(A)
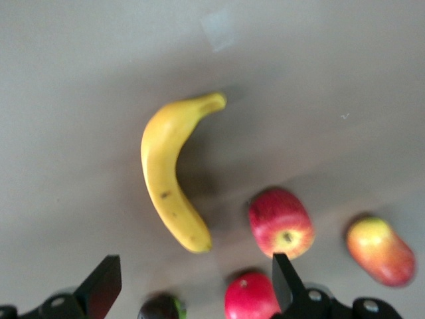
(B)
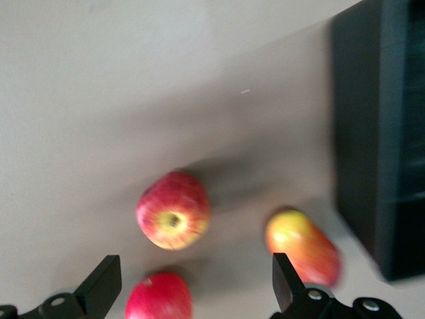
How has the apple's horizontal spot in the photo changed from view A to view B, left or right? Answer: left
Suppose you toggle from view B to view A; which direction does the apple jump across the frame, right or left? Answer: right
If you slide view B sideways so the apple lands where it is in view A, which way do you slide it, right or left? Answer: right
